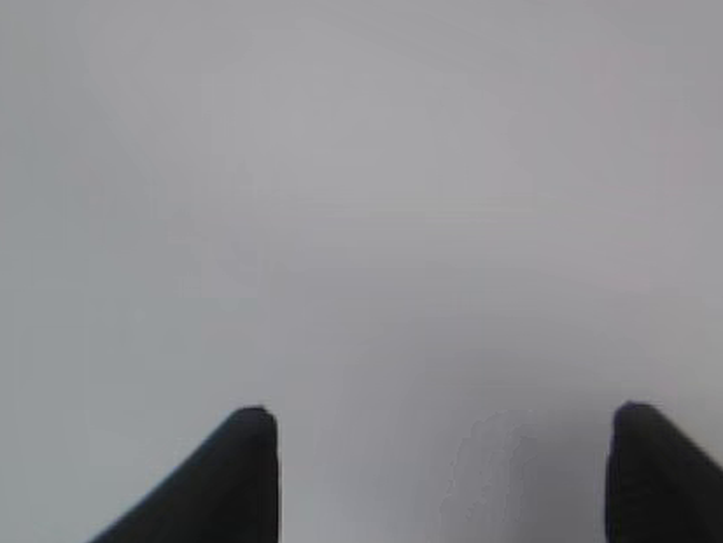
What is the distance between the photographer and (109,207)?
37.2 cm

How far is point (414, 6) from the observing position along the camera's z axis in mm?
354

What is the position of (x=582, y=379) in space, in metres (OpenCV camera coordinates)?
(0.092, 0.045, 0.354)

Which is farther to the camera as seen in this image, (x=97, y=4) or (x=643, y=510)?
(x=97, y=4)

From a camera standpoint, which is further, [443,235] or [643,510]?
[443,235]

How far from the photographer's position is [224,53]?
0.36 m

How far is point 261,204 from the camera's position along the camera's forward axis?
0.36m

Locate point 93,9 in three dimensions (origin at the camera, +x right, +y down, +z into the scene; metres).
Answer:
(-0.112, -0.110, 0.369)

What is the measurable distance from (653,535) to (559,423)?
0.870 feet

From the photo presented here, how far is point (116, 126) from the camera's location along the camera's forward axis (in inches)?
14.58

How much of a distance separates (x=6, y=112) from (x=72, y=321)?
0.09m

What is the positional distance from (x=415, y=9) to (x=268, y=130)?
0.08m

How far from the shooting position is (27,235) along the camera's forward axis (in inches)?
14.82

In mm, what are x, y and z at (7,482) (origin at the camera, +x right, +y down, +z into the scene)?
(-147, 88, 379)

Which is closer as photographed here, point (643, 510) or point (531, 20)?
point (643, 510)

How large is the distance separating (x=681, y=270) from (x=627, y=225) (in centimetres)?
2.9

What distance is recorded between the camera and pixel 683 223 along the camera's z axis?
34.6 cm

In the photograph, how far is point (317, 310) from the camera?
365mm

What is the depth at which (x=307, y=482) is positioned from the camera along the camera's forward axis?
368mm

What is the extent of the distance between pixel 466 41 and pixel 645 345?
146 mm

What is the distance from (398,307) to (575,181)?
0.09 metres
